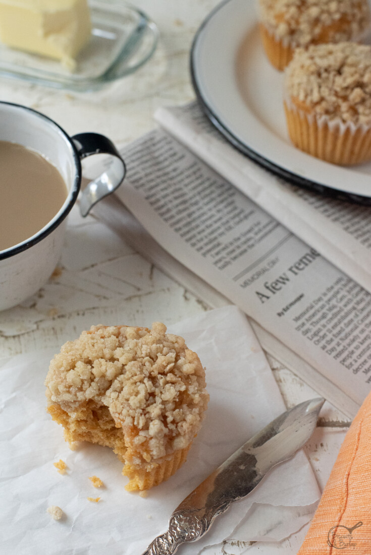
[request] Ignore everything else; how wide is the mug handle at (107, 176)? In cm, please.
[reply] about 2.4 cm
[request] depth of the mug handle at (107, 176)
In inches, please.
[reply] about 15.6 in
